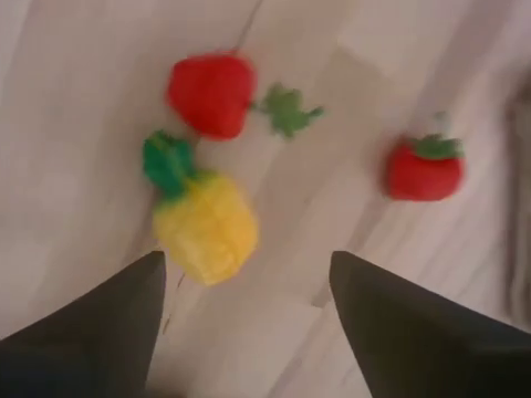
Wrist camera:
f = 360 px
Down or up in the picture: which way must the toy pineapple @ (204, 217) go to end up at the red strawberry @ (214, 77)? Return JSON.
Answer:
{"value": "up"}
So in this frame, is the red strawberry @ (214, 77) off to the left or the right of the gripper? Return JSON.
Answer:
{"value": "left"}
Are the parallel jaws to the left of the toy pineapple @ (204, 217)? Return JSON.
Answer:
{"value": false}
